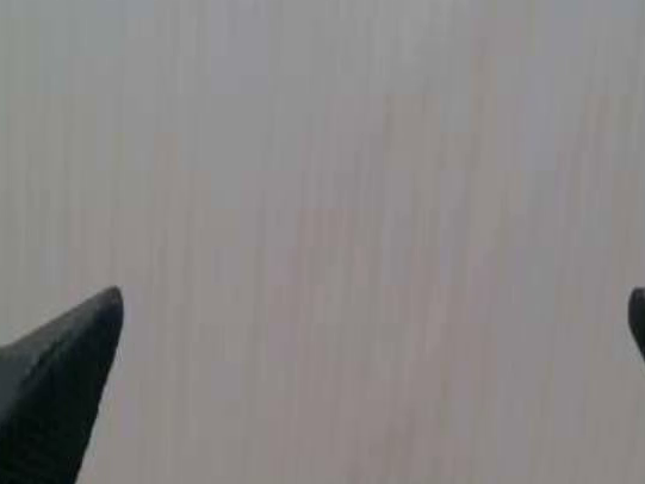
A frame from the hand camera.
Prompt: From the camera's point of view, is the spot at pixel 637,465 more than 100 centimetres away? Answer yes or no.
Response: No.

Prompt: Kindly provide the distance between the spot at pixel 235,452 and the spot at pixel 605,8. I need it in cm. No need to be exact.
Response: ~59 centimetres

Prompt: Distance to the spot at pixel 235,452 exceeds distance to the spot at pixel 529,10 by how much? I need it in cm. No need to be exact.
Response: About 13 centimetres further away.

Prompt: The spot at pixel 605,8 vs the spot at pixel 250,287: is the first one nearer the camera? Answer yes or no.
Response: Yes.

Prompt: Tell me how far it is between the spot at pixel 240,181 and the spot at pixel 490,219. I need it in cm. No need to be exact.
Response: Roughly 30 centimetres in a straight line.

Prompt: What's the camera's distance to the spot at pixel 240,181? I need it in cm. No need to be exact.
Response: That's 71 centimetres.

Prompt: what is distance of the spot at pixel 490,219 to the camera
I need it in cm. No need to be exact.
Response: Around 67 centimetres.

